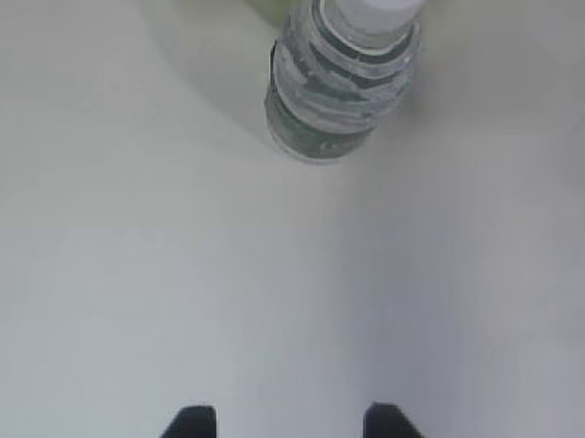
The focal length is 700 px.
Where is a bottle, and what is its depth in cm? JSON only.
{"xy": [346, 50], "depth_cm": 25.6}
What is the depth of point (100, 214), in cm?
38.8
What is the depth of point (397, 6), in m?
0.222
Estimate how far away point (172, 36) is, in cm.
39.5
